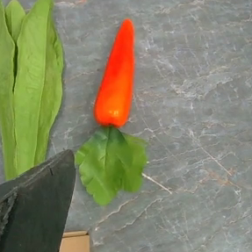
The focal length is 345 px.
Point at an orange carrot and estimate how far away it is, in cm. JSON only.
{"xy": [116, 77], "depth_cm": 44.6}
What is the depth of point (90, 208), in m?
0.41
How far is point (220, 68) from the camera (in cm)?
54.0
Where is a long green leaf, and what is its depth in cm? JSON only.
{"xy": [26, 75], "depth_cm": 39.5}
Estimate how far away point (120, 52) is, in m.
0.47
